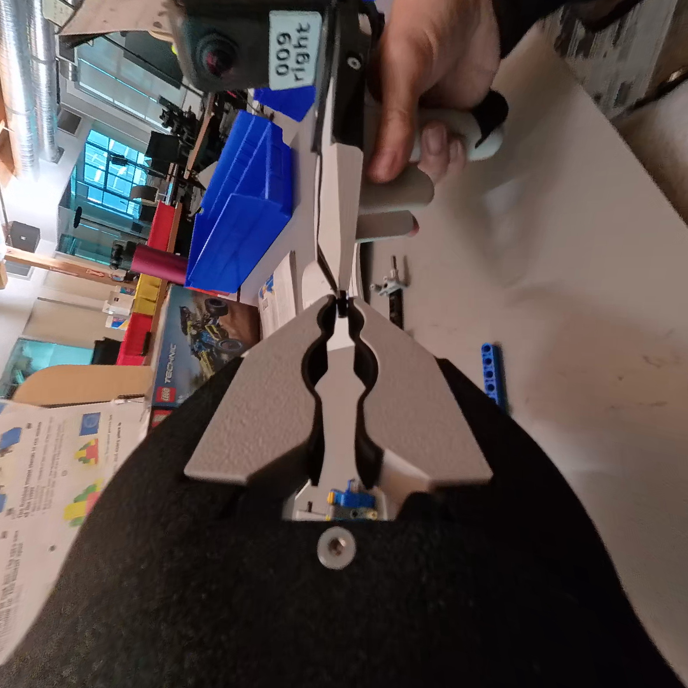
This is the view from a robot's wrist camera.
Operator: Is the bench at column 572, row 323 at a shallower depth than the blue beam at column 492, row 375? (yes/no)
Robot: yes
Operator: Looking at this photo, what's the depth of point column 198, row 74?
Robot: approx. 17.7 cm
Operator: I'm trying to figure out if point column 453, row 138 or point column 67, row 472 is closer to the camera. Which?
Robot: point column 453, row 138
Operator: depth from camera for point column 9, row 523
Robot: approx. 39.5 cm
